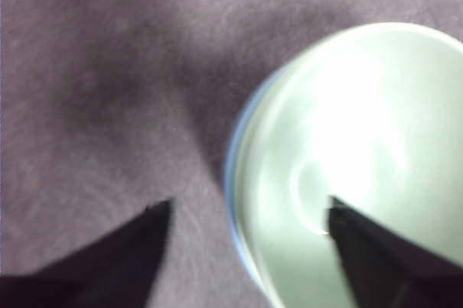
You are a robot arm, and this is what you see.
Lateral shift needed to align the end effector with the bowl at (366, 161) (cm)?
7.3cm to the right
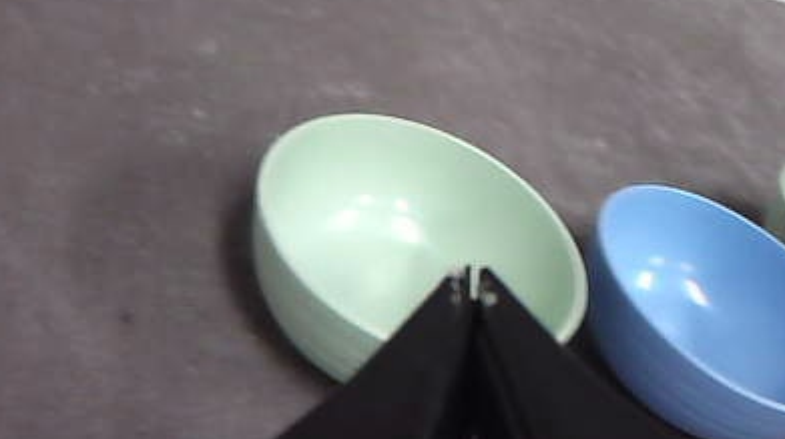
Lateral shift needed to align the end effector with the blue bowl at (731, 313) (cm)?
13.3cm to the right
